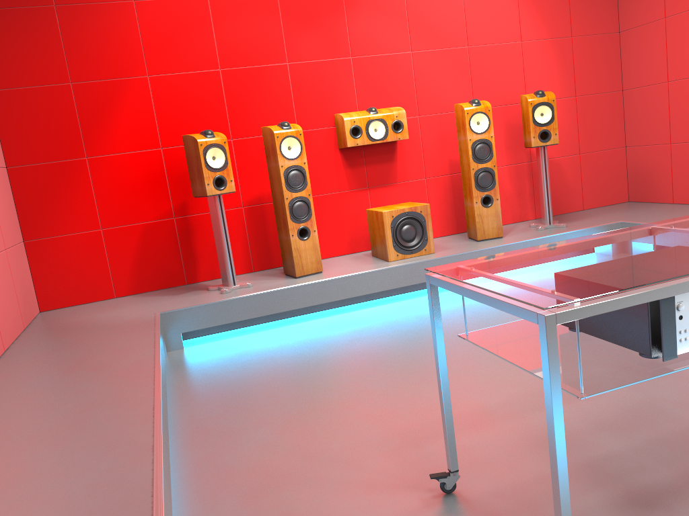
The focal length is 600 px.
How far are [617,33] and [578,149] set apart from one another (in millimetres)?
1061

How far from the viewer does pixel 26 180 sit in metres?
4.00

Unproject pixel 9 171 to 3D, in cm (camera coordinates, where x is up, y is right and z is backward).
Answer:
(57, -223, -396)

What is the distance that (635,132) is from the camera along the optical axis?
5271 mm

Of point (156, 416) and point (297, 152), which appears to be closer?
point (156, 416)

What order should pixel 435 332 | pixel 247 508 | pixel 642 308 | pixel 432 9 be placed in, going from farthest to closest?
1. pixel 432 9
2. pixel 247 508
3. pixel 435 332
4. pixel 642 308

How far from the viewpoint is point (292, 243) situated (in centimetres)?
402

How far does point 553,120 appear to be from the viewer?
449 cm

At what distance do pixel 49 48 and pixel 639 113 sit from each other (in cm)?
469

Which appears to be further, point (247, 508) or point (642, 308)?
point (247, 508)

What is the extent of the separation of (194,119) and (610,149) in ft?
11.9

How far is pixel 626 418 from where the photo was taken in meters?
2.08

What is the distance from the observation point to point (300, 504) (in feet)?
6.01

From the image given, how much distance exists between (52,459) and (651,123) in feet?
16.8

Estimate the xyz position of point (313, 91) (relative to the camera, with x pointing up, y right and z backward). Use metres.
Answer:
(1.26, -0.24, -4.50)

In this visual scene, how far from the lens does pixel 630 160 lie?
5383 millimetres

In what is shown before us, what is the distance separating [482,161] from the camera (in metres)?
4.41

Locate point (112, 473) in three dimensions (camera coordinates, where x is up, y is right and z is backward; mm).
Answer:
(-604, -651, -1671)

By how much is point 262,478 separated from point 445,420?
0.70 meters

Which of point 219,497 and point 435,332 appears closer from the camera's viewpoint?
point 435,332

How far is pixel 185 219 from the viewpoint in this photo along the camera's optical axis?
4.34 meters

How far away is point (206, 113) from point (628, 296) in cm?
363

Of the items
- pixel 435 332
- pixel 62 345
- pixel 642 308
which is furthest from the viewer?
pixel 62 345
